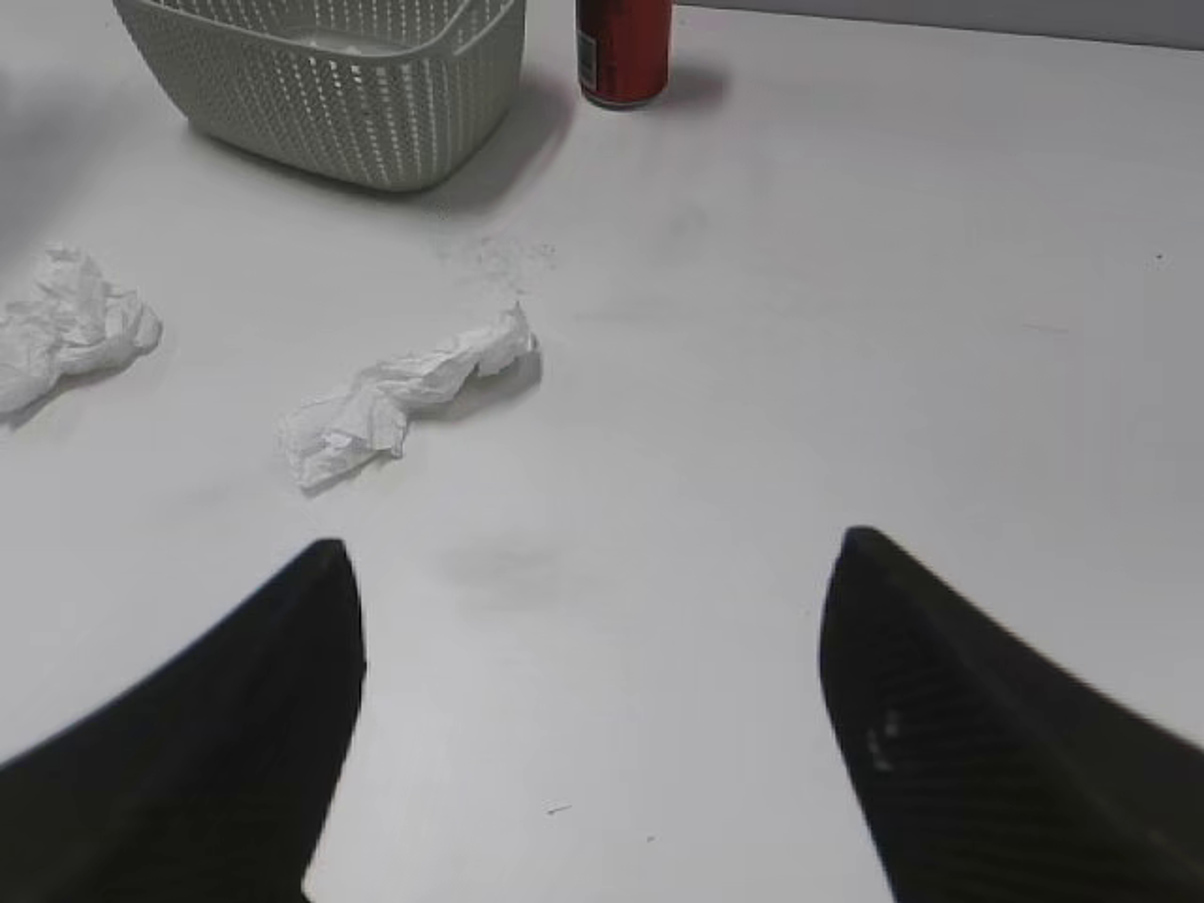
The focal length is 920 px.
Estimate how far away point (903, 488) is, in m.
0.381
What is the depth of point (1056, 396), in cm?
41.1
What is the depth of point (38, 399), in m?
0.416
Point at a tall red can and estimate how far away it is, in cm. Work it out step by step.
Pixel: (621, 32)
Edge pixels: (578, 54), (668, 54)
Span in the image = 668 - 578 = 90 px
Actual span ≈ 5.2 cm
Distance = focal length * actual span / span in the image = 920 * 5.2 / 90 = 53.2 cm
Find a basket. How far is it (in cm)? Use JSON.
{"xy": [365, 93], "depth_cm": 44.1}
